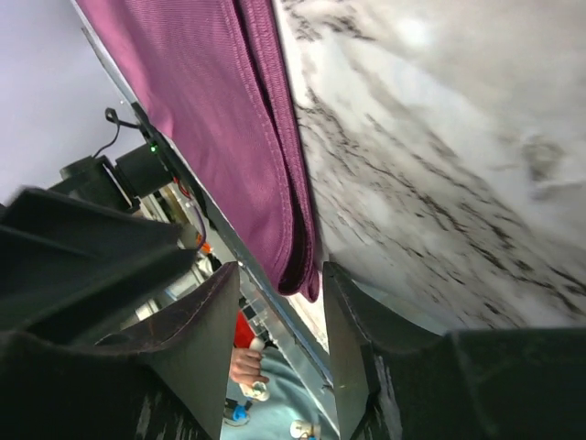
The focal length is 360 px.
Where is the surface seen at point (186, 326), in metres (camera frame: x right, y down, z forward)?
(-0.025, 0.024, 0.083)

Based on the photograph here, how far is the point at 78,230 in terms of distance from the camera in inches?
6.53

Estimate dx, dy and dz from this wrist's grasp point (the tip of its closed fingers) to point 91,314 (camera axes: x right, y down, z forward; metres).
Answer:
(-0.095, 0.026, 0.027)

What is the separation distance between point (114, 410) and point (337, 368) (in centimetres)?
6.5

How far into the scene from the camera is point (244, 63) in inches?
3.97

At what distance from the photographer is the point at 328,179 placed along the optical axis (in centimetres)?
10.6

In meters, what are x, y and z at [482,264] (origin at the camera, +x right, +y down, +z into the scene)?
(0.036, 0.008, 0.068)

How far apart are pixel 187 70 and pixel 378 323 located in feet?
0.43

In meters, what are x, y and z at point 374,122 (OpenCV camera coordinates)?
(0.016, -0.020, 0.072)

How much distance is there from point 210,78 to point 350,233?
0.260ft

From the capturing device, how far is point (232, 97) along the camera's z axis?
0.13 meters

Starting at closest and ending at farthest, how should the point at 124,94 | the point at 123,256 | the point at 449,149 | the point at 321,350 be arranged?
the point at 449,149
the point at 123,256
the point at 321,350
the point at 124,94

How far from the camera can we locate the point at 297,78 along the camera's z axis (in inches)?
3.46

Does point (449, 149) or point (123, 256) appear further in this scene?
point (123, 256)

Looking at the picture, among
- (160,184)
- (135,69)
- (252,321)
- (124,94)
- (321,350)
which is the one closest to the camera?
(135,69)

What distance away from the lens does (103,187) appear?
1.470 feet

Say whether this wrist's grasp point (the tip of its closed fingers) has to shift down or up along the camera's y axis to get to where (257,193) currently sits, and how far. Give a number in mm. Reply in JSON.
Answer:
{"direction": "up", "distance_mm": 32}

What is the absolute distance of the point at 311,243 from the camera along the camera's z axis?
0.451ft

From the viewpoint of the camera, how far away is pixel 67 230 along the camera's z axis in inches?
6.54

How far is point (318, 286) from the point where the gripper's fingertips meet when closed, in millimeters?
27

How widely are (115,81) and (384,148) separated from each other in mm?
698

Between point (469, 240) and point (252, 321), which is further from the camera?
point (252, 321)

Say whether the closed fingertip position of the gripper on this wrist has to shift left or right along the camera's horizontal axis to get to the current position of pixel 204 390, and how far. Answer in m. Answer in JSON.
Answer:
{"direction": "left", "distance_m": 0.017}

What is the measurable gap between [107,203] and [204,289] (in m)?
0.40

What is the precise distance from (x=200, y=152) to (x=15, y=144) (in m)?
0.63

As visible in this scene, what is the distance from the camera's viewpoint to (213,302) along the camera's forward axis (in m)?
0.10

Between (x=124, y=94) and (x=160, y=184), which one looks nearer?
(x=160, y=184)
